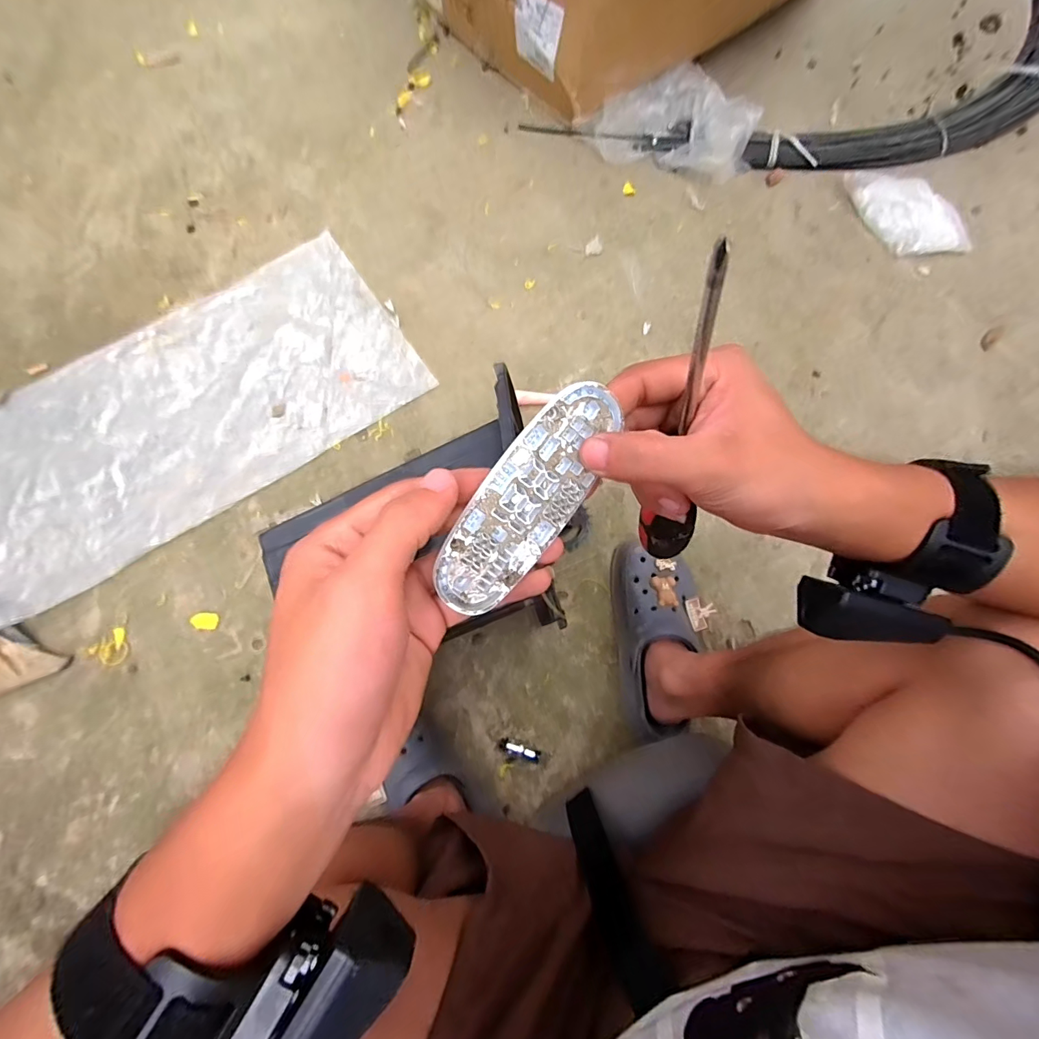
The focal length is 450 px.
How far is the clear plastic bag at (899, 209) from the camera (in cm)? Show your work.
Opposite edges: (843, 177), (969, 250)
Real span ≈ 26.4 cm
Apparent span = √((969 − 843)² + (250 − 177)²) = 146 px
Depth = focal length × real span ÷ apparent span = 450 × 26.4 ÷ 146 = 81.4 cm
